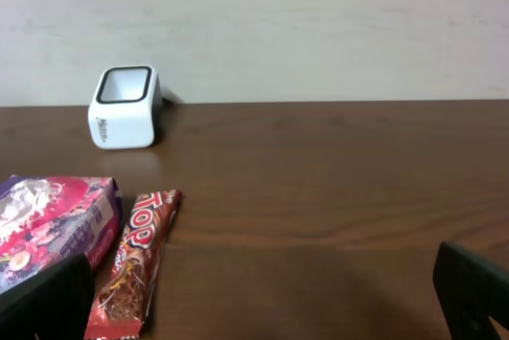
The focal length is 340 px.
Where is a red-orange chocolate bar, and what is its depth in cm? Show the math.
Position in the image: (135, 265)
Endpoints: (115, 260), (158, 272)
Size in pixels = √((158 − 115)² + (272 − 260)²) = 45 px
Physical size ≈ 3.8 cm
Depth = focal length × physical size / size in pixels = 340 × 3.8 / 45 = 28.7 cm
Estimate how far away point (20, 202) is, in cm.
28.3
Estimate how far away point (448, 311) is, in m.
0.09
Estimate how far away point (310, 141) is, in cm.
48.9
